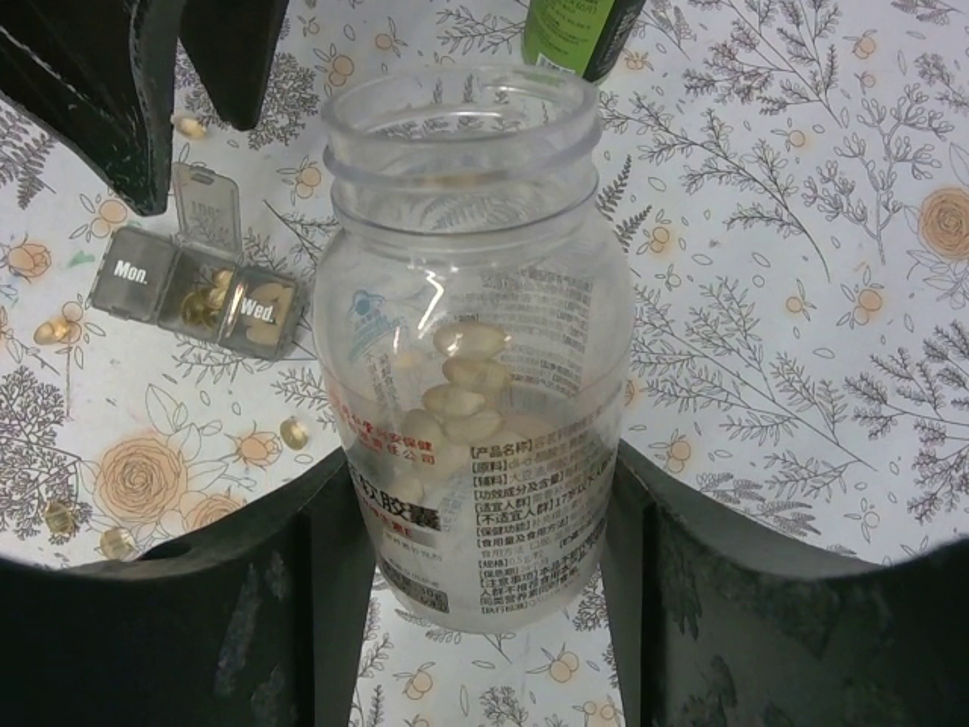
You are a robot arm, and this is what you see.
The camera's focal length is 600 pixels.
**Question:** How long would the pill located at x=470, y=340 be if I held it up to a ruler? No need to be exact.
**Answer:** Around 10 millimetres

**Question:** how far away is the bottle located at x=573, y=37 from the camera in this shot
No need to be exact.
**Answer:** Around 260 millimetres

